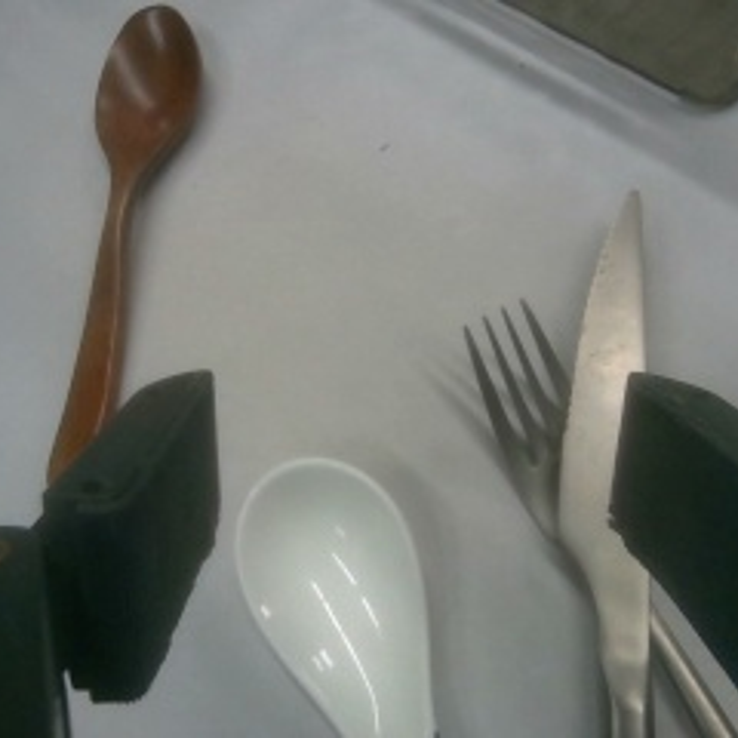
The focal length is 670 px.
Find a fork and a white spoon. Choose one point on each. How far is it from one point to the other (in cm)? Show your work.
Fork: at (530, 441), depth: about 17.5 cm
White spoon: at (330, 582), depth: about 15.7 cm
Gap across the image: about 6.0 cm
Depth gap = 17.5 - 15.7 = 1.8 cm
Total distance = sqrt(gap across the image^2 + depth gap^2) = sqrt(6.0^2 + 1.8^2) = 6.3 cm
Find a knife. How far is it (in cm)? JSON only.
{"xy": [613, 345], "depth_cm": 16.8}
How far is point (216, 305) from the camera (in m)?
0.212
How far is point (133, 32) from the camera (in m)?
0.241
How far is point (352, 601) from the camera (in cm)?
15.5
